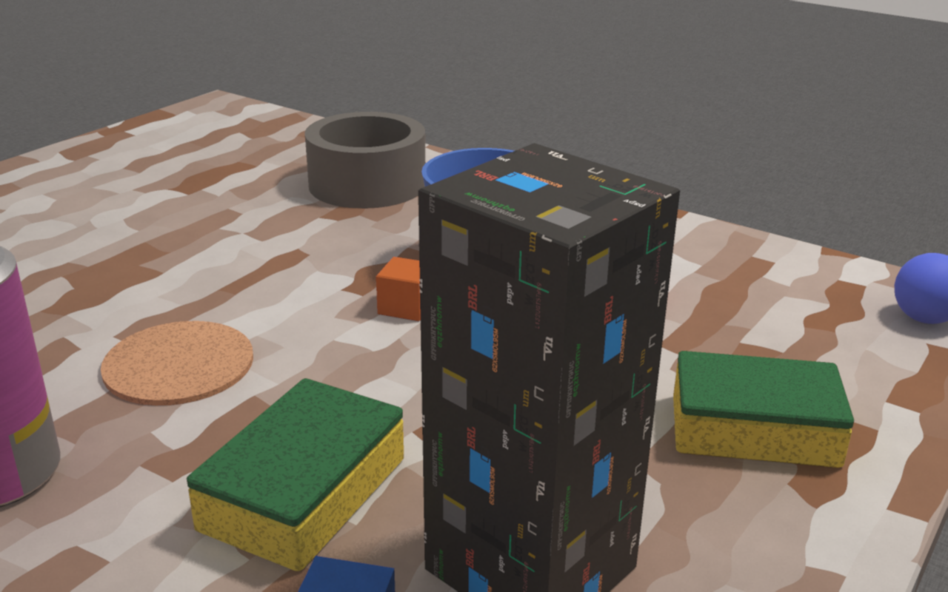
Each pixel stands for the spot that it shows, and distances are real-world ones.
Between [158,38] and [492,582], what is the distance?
406.1 centimetres

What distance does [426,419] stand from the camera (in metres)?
0.43

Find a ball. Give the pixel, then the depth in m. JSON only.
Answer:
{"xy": [923, 288], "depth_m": 0.651}

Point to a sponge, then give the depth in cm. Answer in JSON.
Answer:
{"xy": [297, 472], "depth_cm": 48.1}

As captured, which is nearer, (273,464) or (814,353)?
(273,464)

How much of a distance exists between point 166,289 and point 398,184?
0.699 feet

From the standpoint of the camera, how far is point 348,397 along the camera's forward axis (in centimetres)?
53.6

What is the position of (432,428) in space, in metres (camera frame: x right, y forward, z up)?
(-0.018, 0.428, -0.055)

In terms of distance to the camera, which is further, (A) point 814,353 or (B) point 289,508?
(A) point 814,353

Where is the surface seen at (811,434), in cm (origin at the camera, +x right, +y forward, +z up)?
(17.5, 53.2, -7.2)

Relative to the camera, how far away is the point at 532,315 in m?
0.36

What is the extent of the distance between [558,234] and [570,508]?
120mm

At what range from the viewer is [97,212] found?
0.82 meters

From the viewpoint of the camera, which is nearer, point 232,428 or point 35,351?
point 35,351

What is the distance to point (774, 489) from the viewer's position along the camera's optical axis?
52.6 centimetres

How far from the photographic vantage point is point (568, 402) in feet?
1.23

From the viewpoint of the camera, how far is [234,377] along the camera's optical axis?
604 millimetres

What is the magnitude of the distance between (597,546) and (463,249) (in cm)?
14.9

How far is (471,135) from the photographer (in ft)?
10.37
